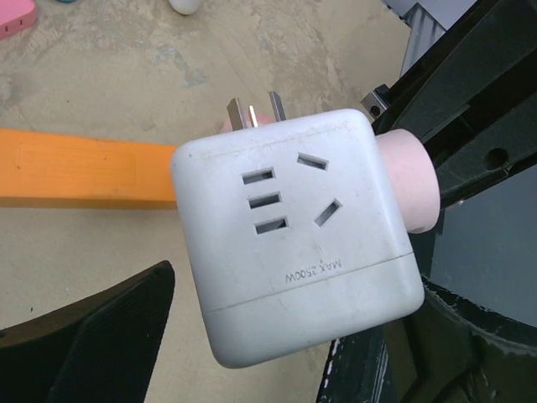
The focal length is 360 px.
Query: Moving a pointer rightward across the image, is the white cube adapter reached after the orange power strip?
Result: yes
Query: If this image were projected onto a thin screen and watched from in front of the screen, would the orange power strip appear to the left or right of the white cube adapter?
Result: left
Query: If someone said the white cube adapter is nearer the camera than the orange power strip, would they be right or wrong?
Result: right
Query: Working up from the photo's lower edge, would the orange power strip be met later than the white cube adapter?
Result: yes
